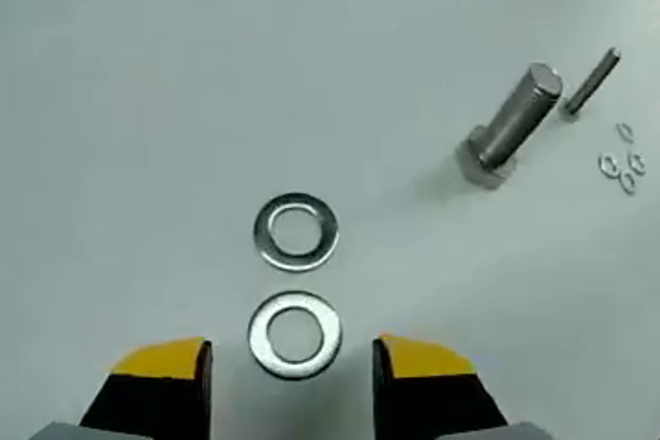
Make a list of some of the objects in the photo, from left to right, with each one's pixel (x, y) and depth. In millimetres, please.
1. metal washer: [263, 240]; 164 mm
2. metal washer: [328, 319]; 148 mm
3. small metal nut: [609, 164]; 191 mm

